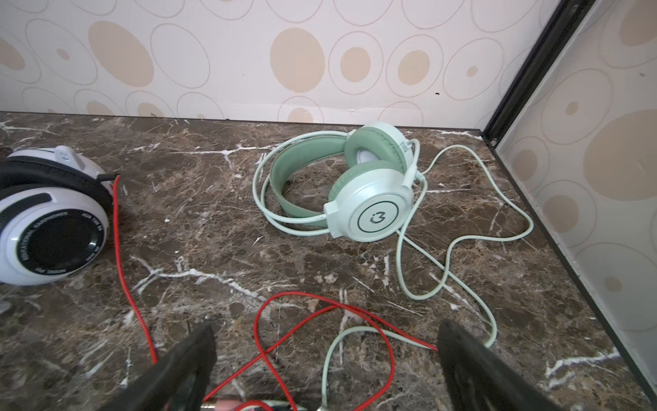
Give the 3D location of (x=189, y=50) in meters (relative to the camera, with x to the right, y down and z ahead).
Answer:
(-0.258, -0.266, 0.429)

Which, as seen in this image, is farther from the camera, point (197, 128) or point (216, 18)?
point (197, 128)

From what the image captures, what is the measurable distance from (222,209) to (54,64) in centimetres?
47.4

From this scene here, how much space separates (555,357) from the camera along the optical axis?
234 millimetres

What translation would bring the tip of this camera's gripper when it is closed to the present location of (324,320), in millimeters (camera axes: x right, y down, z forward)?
(-3, 69, 157)

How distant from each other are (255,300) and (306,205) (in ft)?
0.465

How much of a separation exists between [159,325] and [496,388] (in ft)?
0.980

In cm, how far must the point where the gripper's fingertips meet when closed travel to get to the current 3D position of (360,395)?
16.8

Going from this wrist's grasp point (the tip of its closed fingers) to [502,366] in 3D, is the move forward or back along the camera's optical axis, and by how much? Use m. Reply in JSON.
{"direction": "back", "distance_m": 0.026}

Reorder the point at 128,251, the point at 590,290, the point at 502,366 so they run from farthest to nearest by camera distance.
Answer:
the point at 590,290 > the point at 128,251 > the point at 502,366

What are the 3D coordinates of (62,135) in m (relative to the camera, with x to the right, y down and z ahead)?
(-0.504, -0.120, 0.436)

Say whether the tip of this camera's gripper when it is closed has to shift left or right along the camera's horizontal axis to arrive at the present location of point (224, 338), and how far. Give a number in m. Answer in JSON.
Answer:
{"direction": "left", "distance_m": 0.106}

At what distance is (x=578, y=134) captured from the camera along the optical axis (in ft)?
1.162

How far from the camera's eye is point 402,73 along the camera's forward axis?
445 mm

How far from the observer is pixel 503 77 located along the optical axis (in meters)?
0.442

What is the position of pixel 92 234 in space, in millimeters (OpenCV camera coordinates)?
(-275, 35, 268)

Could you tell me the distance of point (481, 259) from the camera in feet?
0.981

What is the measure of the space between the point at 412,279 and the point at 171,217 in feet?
1.105

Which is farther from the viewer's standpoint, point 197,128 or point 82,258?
point 197,128

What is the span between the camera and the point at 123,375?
0.713 ft

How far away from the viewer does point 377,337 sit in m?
0.242

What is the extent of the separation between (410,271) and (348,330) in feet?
0.340

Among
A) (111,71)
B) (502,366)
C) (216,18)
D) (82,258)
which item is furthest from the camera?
(111,71)

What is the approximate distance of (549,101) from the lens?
401 mm

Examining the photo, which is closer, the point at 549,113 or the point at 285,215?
the point at 285,215

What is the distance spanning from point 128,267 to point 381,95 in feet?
1.622

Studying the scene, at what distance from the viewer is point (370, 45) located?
0.414 metres
